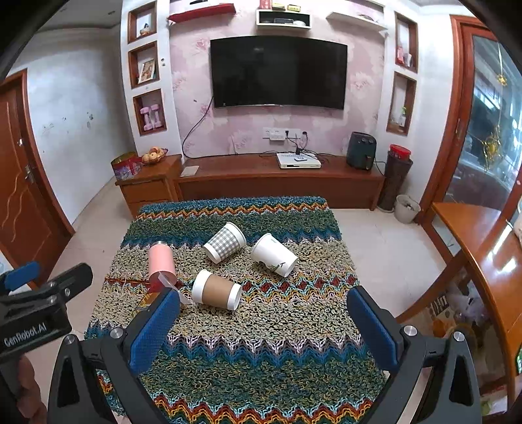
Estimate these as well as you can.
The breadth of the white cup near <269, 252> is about 6 centimeters.
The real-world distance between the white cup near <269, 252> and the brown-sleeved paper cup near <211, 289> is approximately 14 centimeters.
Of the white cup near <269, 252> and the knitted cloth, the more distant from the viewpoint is the white cup.
